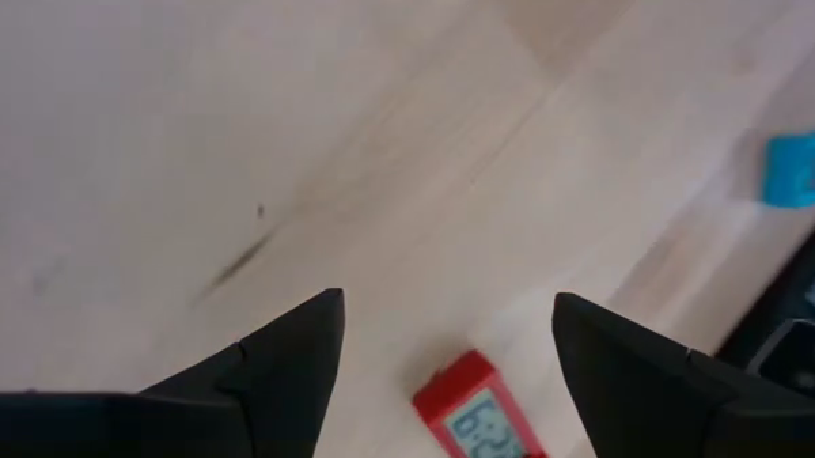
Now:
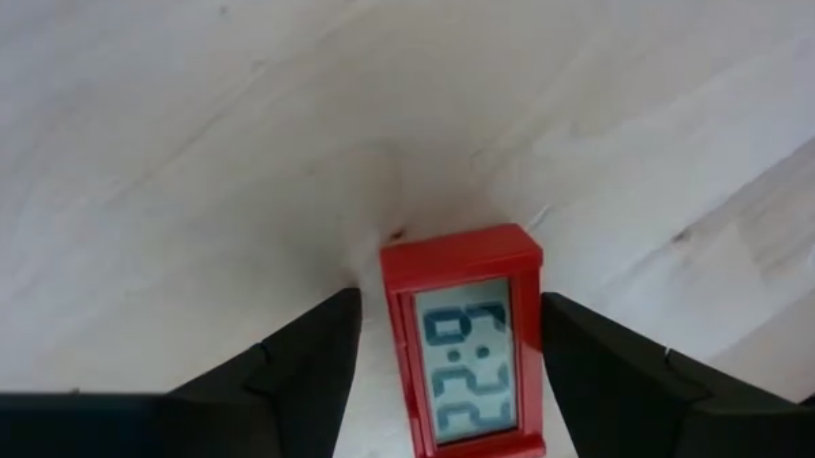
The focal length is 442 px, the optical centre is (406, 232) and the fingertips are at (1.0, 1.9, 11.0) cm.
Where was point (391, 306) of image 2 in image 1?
[434, 432]
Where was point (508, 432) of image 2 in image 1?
out of view
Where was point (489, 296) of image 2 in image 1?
[482, 398]
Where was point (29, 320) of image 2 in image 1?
out of view
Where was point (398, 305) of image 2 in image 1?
[437, 430]
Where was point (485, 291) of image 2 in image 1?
[479, 397]
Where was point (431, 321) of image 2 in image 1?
[457, 426]
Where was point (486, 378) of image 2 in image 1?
[499, 437]
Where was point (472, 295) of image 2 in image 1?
[473, 403]
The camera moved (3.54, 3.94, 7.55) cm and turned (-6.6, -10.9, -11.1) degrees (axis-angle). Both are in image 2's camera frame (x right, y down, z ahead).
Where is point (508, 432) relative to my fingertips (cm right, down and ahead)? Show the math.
Same point in image 1: out of view, so can't triangulate
Estimated depth ≈ 11.2 cm
Right of the camera = (x − centre x) × depth ÷ focal length = (508 − 406) × 11.2 ÷ 442 = 2.6 cm
Down from the camera = (y − centre y) × depth ÷ focal length = (432 − 232) × 11.2 ÷ 442 = 5.1 cm
Offset = (right, down, depth) − fingertips = (2.6, 5.1, 11.2) − (1.0, 1.9, 11.0) = (1.6, 3.2, 0.2) cm
Would closing now pinch that exact spot? no
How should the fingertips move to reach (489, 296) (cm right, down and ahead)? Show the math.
Same point in image 1: (482, 398)
Lens distortion: small
Without the rotation = (482, 398) rotated by (6.6, 10.9, 11.1) degrees = (538, 368)
Parallax in y = 368 − 296 = 72 px
Pixels from centre = 368 − 232 = 136 px
Depth = (focal length × move down − pixels from centre × move ahead) ÷ parallax = (442 × 3.94 − 136 × 7.55) ÷ 72 = (1741.48 − 1026.8) ÷ 72 = 714.68 ÷ 72 = 9.9 cm
Right of the camera = (x − centre x) × depth ÷ focal length = (489 − 406) × 9.9 ÷ 442 = 1.9 cm
Down from the camera = (y − centre y) × depth ÷ focal length = (296 − 232) × 9.9 ÷ 442 = 1.4 cm
Offset = (right, down, depth) − fingertips = (1.9, 1.4, 9.9) − (1.0, 1.9, 11.0) = (0.9, -0.5, -1.1) cm
Would closing now pinch that exact spot? yes
